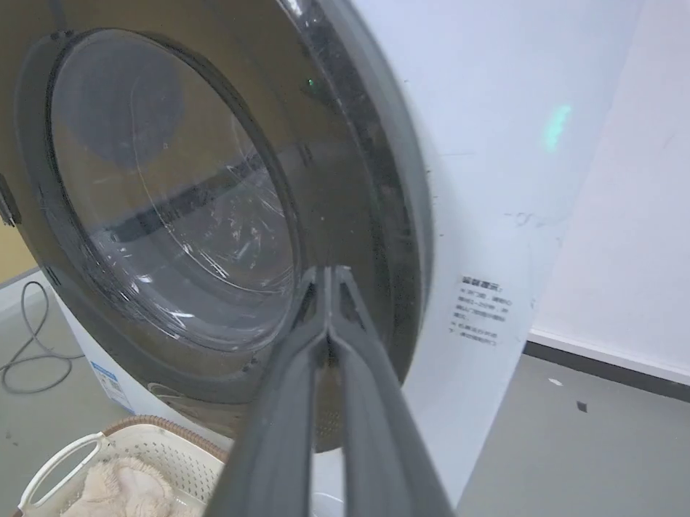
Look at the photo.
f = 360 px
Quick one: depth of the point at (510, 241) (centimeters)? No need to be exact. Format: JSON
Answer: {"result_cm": 20}
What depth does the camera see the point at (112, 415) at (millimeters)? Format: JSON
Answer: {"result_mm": 660}
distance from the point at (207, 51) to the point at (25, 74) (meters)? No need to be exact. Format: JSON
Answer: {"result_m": 0.21}
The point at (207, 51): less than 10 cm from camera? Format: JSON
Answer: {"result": false}
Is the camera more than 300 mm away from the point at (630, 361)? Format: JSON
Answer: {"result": true}
